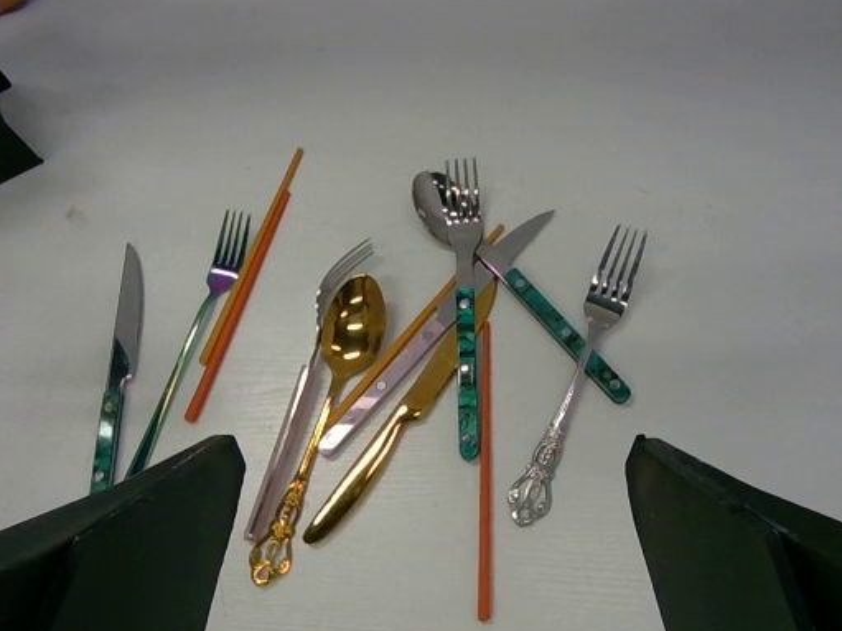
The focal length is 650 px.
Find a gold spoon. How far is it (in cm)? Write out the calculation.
Pixel: (356, 320)
Endpoints: (268, 583), (370, 277)
Size in the image = sqrt((370 - 268)**2 + (583 - 277)**2) = 323 px
True size ~ 19.9 cm
Distance from the camera = focal length * true size / size in the image = 650 * 19.9 / 323 = 40.0 cm
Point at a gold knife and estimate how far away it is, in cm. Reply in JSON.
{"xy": [437, 374], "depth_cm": 42.0}
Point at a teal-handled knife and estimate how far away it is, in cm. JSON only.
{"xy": [129, 308], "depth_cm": 46.2}
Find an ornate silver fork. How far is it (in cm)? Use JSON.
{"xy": [612, 280], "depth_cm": 43.4}
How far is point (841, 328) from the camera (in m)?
0.41
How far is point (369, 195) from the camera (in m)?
0.48
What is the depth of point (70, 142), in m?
0.53
